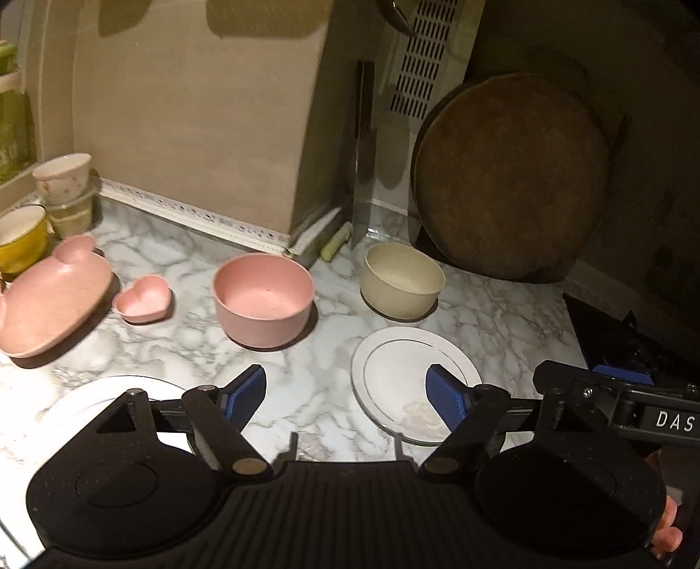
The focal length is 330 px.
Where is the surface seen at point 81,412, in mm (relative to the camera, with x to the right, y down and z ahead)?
(-234, 106, 204)

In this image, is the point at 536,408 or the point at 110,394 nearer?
the point at 536,408

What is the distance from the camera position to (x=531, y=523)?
39 millimetres

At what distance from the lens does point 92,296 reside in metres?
0.318

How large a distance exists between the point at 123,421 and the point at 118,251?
0.462 meters

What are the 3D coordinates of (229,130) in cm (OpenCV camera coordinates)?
(-13.9, -19.1, 33.9)

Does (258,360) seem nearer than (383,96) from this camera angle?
Yes

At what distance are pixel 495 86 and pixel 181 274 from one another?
51.8 centimetres

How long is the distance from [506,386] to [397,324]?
0.171 meters

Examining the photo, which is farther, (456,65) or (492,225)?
(492,225)

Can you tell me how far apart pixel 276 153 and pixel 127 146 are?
10.88 inches

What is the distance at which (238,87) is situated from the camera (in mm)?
304

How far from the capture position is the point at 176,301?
1.226 feet

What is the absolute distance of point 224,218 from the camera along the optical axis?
41.3 centimetres

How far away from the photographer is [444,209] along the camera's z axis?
508mm

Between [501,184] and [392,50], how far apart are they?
28.7 cm

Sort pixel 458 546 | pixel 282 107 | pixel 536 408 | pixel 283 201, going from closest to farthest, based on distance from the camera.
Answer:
1. pixel 458 546
2. pixel 536 408
3. pixel 282 107
4. pixel 283 201

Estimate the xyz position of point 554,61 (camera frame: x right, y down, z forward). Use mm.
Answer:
(389, -429, 403)

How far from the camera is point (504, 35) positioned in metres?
0.405

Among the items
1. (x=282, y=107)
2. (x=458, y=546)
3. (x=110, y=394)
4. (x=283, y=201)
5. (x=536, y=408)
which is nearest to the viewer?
(x=458, y=546)

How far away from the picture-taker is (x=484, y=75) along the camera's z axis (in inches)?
14.69

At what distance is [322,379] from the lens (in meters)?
0.338

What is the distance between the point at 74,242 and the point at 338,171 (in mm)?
434
